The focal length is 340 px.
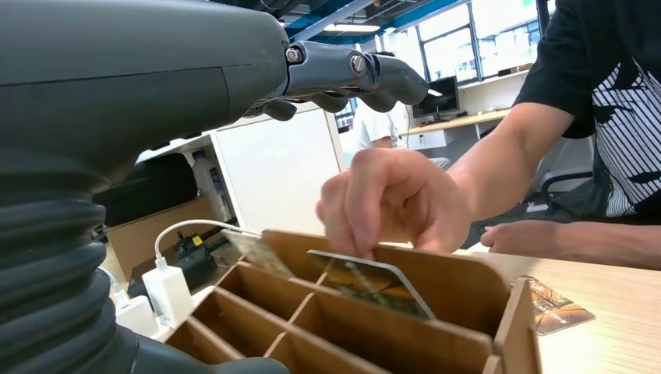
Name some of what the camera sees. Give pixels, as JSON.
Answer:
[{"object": "card", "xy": [372, 284]}]

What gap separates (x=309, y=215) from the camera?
0.474 metres
